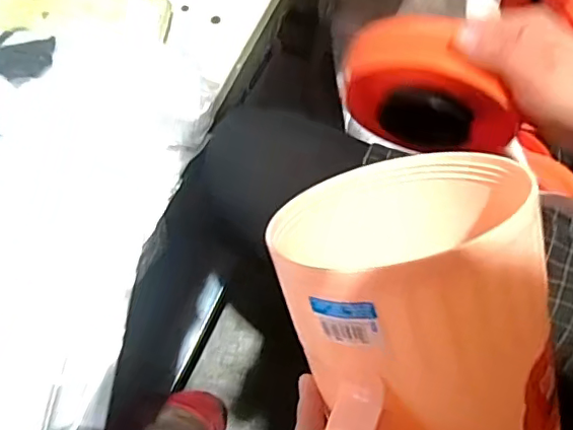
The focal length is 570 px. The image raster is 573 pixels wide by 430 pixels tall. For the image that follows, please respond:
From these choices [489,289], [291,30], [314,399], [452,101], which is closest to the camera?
[489,289]

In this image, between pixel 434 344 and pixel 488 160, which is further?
pixel 488 160

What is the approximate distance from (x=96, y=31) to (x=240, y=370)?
2.326 feet

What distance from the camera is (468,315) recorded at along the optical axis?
24.0 cm

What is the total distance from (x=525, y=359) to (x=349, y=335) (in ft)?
0.279

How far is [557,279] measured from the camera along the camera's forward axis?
406mm

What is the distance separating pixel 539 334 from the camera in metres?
0.273

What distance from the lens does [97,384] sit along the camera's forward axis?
41.3cm

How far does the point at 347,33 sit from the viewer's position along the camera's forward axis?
0.700 m

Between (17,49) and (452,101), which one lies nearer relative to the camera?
(452,101)

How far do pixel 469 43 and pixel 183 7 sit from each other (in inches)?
11.00

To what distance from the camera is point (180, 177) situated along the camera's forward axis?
0.461 m

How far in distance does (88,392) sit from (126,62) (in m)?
0.267

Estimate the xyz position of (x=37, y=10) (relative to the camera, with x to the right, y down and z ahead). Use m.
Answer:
(-0.216, -0.177, 0.482)

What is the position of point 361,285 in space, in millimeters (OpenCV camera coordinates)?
(32, 30, 241)

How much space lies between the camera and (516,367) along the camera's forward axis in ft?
0.881

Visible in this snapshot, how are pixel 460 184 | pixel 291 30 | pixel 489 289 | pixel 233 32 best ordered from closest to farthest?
pixel 489 289, pixel 460 184, pixel 233 32, pixel 291 30

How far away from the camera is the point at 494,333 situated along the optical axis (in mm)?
252

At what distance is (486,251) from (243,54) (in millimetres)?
332

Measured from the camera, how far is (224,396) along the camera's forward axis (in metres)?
1.003

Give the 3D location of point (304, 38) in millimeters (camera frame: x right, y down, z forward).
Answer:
(34, -337, 1083)

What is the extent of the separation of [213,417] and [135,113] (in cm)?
49.8

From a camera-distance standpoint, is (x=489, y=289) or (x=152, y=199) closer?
(x=489, y=289)
